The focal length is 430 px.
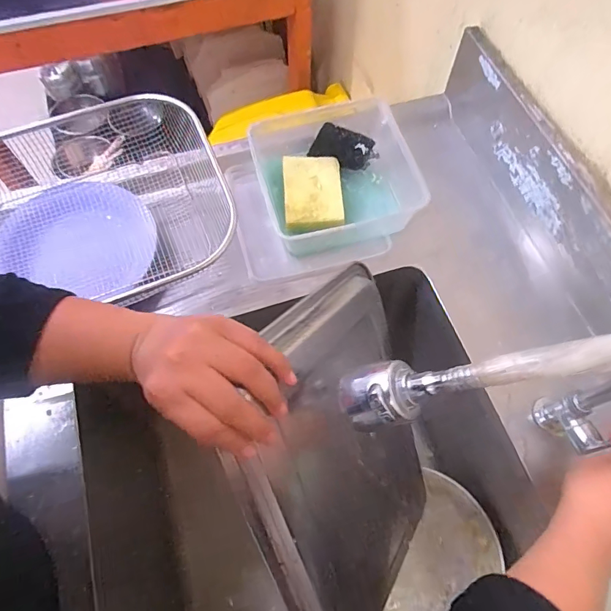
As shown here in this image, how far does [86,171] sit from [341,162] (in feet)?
1.156

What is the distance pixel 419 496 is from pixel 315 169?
1.439 feet

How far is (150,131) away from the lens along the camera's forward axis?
0.562 m

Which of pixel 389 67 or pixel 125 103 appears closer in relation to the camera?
pixel 125 103

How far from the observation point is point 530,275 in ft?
1.863

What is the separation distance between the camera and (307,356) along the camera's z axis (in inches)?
13.89

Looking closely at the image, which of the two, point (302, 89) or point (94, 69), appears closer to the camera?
point (302, 89)

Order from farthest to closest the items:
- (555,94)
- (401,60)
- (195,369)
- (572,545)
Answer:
(401,60) > (555,94) > (572,545) > (195,369)

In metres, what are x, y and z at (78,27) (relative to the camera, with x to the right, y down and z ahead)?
(-0.417, -0.509, 0.784)

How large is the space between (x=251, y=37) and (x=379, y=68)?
17.25 inches

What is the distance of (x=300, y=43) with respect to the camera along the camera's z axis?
1028mm

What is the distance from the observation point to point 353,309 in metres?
0.404

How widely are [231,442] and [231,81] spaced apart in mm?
1101

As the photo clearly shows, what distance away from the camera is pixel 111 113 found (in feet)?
1.757

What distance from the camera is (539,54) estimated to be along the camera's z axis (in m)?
0.533

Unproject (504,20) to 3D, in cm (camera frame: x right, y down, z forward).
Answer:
(26.5, -37.8, 56.8)

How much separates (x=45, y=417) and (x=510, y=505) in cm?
58.2

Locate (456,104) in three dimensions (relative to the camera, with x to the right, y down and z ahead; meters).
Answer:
(0.232, -0.308, 0.656)

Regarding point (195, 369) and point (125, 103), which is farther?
point (125, 103)

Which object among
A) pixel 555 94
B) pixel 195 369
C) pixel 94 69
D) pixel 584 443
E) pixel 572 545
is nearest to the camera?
pixel 195 369

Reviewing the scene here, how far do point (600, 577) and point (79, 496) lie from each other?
469 mm

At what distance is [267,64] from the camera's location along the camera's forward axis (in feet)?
3.619

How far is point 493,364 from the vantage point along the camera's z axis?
0.863ft
